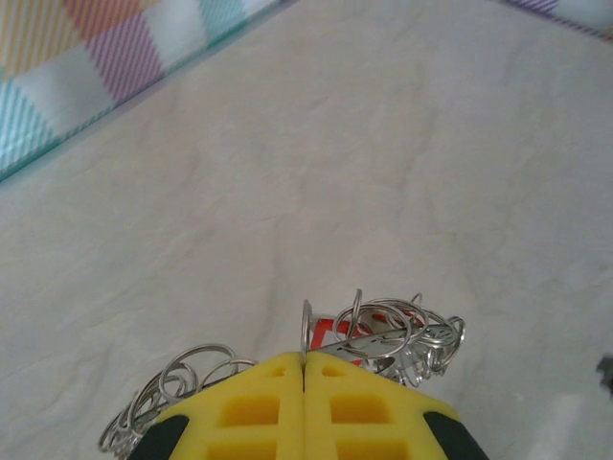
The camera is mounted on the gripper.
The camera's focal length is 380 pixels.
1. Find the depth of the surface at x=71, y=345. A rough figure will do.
The camera is 33 centimetres from the surface at x=71, y=345.
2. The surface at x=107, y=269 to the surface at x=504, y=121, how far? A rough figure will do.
Roughly 51 centimetres.
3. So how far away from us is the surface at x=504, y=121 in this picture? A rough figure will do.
Maybe 49 centimetres.
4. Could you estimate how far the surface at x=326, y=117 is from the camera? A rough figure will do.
The surface at x=326, y=117 sits about 49 centimetres away.
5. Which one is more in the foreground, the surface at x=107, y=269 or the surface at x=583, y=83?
Going with the surface at x=107, y=269.
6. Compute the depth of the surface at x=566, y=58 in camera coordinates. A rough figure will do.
Roughly 56 centimetres.
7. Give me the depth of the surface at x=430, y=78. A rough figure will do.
About 53 centimetres from the camera.
